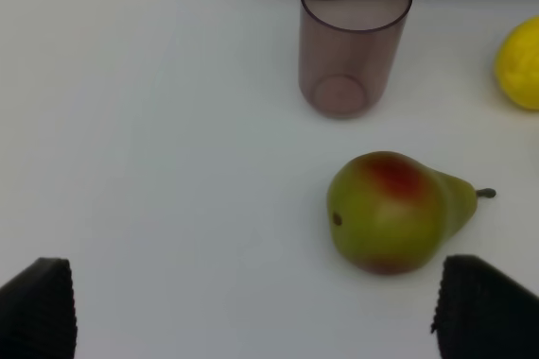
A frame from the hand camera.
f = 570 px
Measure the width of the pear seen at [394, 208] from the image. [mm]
63 millimeters.

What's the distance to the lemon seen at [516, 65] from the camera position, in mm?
349 millimeters.

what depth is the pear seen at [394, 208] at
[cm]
27.6 centimeters.

